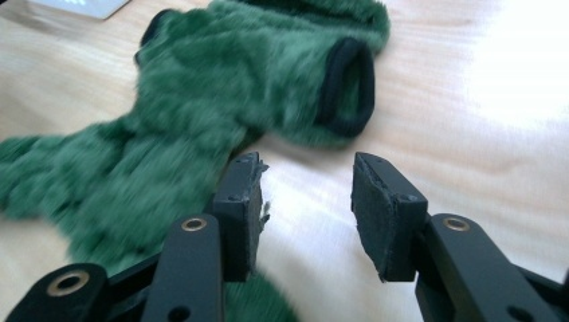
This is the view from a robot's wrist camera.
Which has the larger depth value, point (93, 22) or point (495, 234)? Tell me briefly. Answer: Measured from the camera, the farther of point (93, 22) and point (495, 234) is point (93, 22).
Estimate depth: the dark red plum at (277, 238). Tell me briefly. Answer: I don't see a dark red plum.
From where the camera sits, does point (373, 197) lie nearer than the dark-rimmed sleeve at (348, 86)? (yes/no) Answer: Yes
